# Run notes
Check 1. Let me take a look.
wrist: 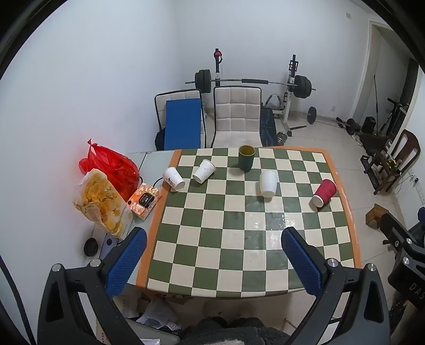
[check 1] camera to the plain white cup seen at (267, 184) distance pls approximately 24.1 in
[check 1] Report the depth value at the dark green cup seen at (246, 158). approximately 26.5 in
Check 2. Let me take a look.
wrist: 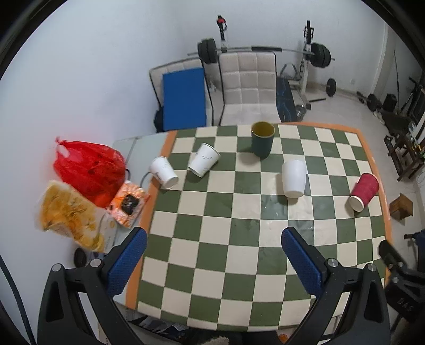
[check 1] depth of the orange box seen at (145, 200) approximately 24.0 in
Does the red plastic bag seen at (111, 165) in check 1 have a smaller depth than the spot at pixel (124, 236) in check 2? no
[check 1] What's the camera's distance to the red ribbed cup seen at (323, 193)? approximately 21.9 in
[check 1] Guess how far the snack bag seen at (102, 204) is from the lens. approximately 17.3 in
